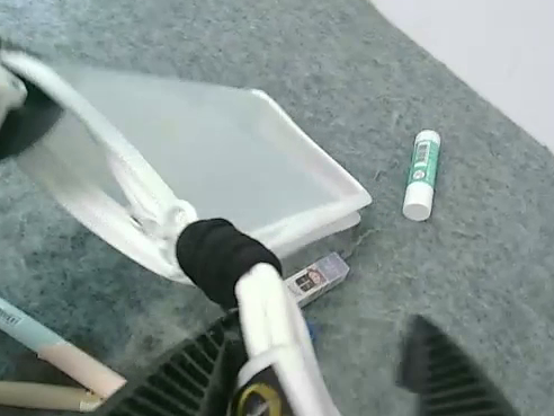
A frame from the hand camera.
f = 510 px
I want to know how far the surface at (274, 15) is from the camera.
522 millimetres

I want to know how far the surface at (422, 46) is from the camera.
566 millimetres

I want to know how far the surface at (233, 359) is from the camera.
113 millimetres

I want to know how far the surface at (485, 62) is from the camera.
541 millimetres

